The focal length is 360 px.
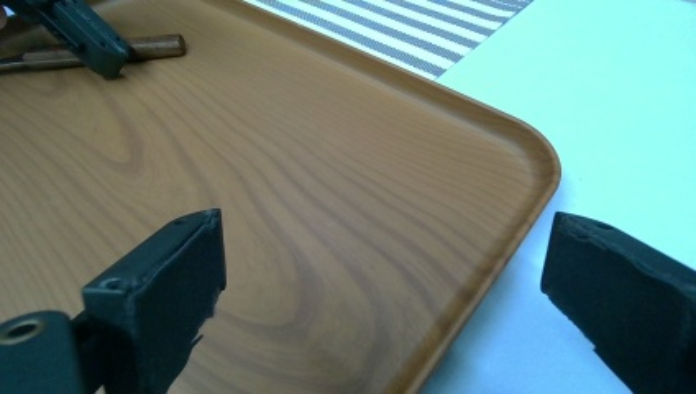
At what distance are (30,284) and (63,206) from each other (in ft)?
0.134

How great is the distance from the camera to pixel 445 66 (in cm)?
23.8

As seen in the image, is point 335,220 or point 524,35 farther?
point 524,35

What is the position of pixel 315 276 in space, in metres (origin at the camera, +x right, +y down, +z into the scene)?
(-0.012, 0.032, 0.142)

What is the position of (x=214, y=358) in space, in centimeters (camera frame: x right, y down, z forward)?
(-4.6, 5.6, 12.4)

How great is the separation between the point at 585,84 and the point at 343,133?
15.7 centimetres

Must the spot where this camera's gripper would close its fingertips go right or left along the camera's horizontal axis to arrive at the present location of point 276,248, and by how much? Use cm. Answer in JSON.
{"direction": "left", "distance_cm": 3.9}

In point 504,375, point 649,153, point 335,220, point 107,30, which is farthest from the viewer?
point 107,30

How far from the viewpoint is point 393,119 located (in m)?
0.200

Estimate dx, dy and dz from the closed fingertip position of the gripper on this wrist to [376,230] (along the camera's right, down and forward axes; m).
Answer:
(0.004, 0.008, 0.042)

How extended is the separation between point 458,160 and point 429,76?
3.17 inches

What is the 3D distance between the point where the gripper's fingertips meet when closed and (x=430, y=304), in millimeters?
45

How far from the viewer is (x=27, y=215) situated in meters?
0.166

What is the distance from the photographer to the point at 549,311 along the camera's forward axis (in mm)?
133

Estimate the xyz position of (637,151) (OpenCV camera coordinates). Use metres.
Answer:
(0.151, -0.023, 0.185)

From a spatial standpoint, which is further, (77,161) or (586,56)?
(586,56)

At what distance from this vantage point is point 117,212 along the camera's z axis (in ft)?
0.542

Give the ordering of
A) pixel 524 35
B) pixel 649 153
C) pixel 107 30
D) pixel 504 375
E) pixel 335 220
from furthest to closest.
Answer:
pixel 524 35 → pixel 107 30 → pixel 649 153 → pixel 335 220 → pixel 504 375

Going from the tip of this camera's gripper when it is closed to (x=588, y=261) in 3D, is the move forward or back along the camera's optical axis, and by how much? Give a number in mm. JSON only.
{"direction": "back", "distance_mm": 37}

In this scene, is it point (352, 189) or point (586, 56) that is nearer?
point (352, 189)

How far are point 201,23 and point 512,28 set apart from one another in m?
0.240

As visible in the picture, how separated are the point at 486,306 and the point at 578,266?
6.3 cm

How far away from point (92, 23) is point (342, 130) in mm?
172

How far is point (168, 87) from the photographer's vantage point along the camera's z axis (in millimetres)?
226

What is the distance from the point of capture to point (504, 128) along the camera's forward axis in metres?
0.185

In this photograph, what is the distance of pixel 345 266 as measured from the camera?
14.4cm

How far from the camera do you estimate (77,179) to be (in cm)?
17.9
